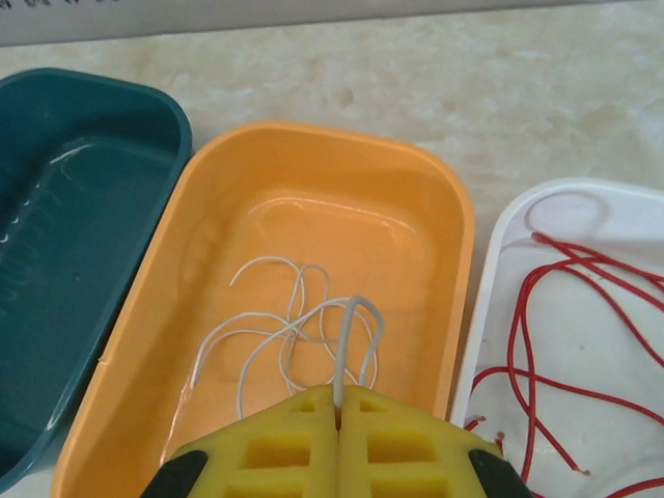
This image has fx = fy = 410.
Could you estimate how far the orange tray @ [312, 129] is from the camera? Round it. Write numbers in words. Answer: twenty-three centimetres
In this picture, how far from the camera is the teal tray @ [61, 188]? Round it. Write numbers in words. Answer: thirty-one centimetres
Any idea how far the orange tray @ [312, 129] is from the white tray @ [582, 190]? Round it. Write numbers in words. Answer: fifteen centimetres
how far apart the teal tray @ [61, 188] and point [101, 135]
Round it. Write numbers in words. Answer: five centimetres
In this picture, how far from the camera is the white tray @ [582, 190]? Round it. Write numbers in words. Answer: twenty-one centimetres
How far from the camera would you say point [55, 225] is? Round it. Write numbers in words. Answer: thirty centimetres
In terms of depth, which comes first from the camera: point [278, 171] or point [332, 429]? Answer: point [332, 429]
